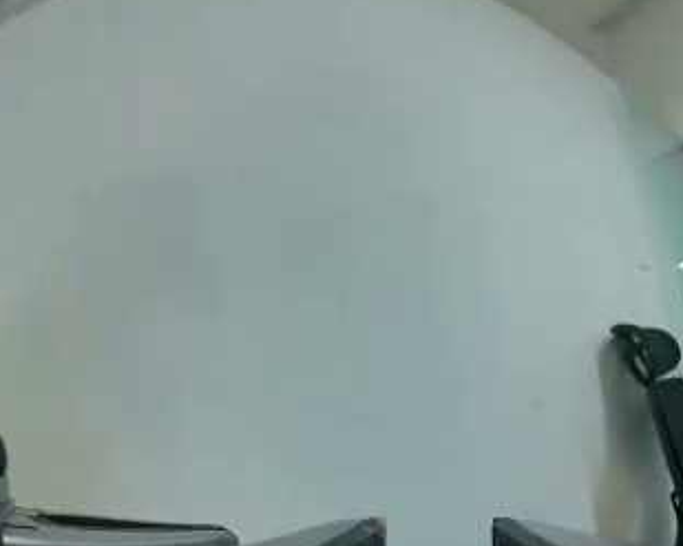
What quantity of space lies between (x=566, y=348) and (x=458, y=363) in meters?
0.34

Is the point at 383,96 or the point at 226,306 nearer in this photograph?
the point at 226,306

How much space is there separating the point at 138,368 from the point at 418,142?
0.69 meters

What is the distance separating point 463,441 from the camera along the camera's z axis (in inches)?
21.04

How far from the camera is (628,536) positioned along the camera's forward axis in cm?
51.9

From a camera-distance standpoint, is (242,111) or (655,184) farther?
(655,184)

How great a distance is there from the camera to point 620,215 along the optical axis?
942 mm

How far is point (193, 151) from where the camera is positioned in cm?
61.1

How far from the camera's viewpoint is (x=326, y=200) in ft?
2.10

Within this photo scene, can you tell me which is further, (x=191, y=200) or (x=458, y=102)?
(x=458, y=102)

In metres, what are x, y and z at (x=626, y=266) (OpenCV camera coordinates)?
(0.926, -0.074, 0.864)

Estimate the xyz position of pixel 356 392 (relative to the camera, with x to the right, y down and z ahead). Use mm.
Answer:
(20, 193, 527)

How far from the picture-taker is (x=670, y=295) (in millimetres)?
890

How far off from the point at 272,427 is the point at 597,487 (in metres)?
0.81

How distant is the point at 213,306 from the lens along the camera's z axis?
52.7cm

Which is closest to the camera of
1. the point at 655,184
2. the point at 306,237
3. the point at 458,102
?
the point at 306,237

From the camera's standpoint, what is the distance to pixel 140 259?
0.53m

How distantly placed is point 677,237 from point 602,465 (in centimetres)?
114.7

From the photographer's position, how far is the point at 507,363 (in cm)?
61.6

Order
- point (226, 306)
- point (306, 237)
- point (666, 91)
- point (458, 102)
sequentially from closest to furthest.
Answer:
point (226, 306)
point (306, 237)
point (458, 102)
point (666, 91)

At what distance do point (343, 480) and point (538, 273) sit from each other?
64.6 centimetres

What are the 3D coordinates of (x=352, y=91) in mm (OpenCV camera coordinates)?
(9, -411, 757)

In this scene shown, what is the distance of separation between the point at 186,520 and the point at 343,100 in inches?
32.45
